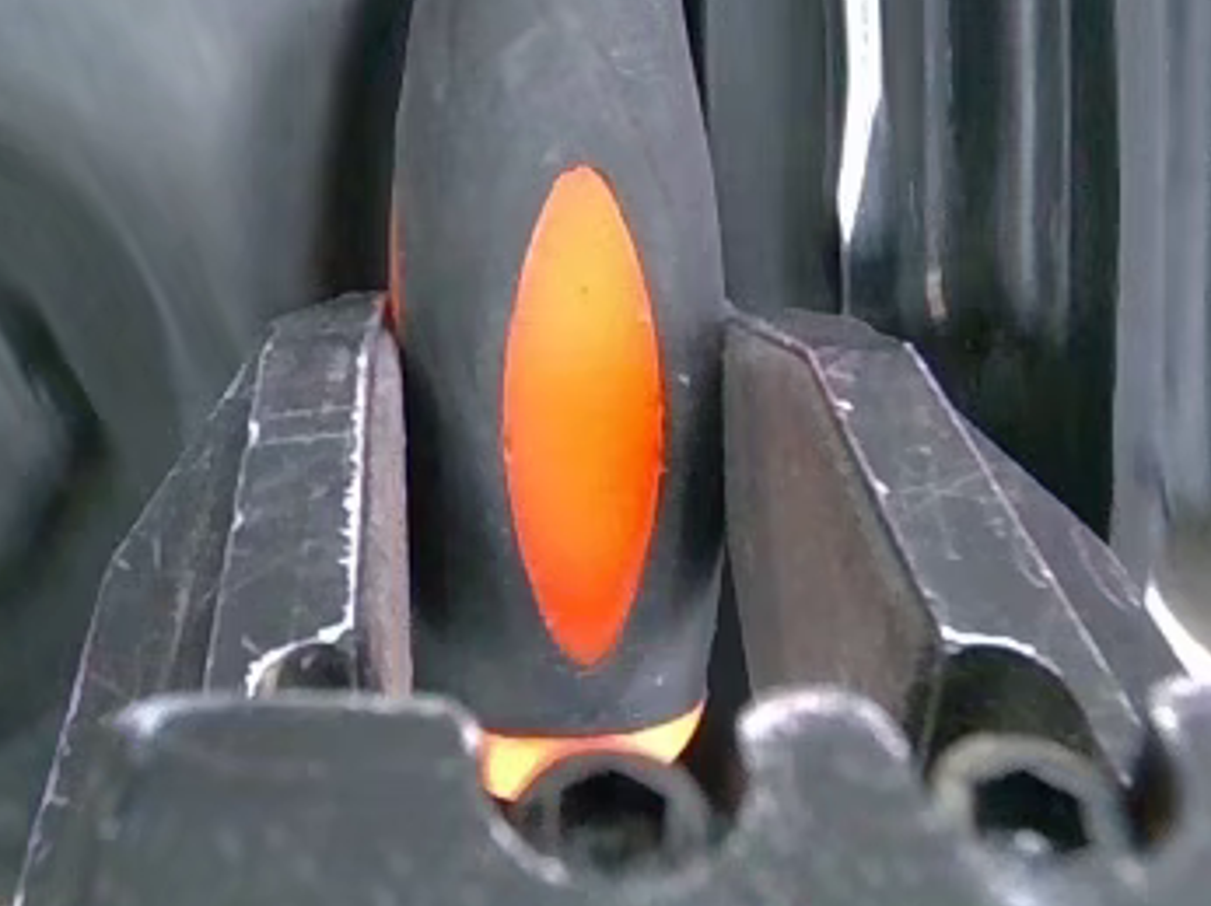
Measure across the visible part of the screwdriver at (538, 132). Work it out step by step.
True size ~ 2.0 cm
Opposite edges: (397, 132), (701, 132)
Size in pixels = 701 - 397 = 304 px
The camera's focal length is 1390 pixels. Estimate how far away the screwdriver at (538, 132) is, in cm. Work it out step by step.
Depth = focal length * true size / size in pixels = 1390 * 2.0 / 304 = 9.1 cm
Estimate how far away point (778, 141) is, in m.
0.12
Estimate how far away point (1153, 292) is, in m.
0.11
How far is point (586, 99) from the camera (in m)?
0.09
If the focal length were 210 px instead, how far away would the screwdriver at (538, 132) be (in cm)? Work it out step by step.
Depth = focal length * true size / size in pixels = 210 * 2.0 / 304 = 1.4 cm
